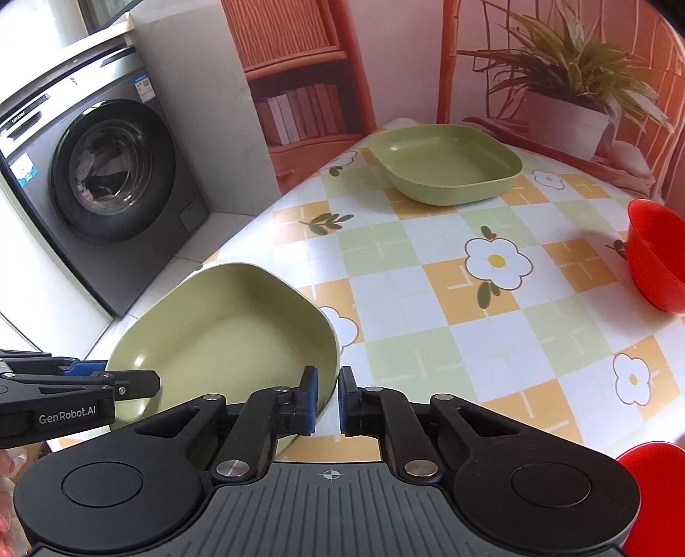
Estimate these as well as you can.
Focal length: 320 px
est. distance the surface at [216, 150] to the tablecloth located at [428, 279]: 110 cm
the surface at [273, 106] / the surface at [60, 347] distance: 105 cm
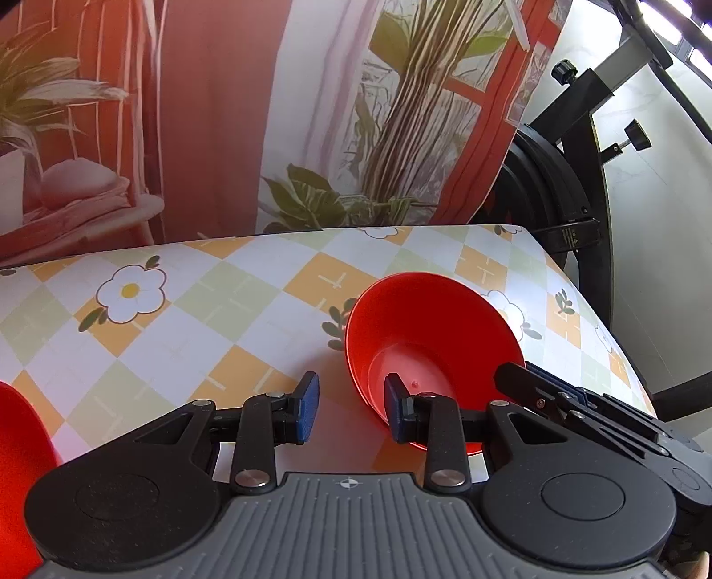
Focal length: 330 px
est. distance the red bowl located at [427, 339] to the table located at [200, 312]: 16 cm
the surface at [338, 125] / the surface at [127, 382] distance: 33 cm
